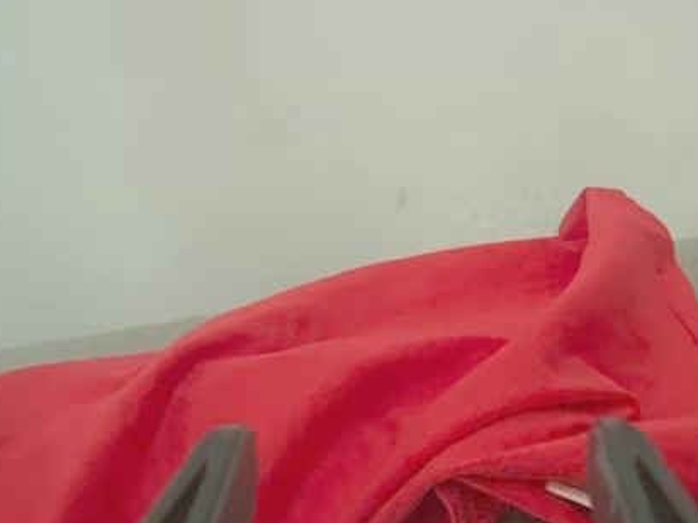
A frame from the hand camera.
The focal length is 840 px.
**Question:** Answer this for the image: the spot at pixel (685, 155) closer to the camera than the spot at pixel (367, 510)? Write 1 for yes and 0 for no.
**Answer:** 0

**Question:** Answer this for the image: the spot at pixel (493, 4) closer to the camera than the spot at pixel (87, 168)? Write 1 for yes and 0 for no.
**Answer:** 1

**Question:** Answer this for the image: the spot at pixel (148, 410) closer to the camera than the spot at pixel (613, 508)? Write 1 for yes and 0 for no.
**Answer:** 0

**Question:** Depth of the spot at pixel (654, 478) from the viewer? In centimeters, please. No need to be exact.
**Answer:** 9 centimetres

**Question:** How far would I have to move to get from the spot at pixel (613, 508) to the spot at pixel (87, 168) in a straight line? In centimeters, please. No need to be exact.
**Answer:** 59 centimetres

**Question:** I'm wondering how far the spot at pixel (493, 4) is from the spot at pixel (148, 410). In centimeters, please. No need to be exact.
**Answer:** 38 centimetres

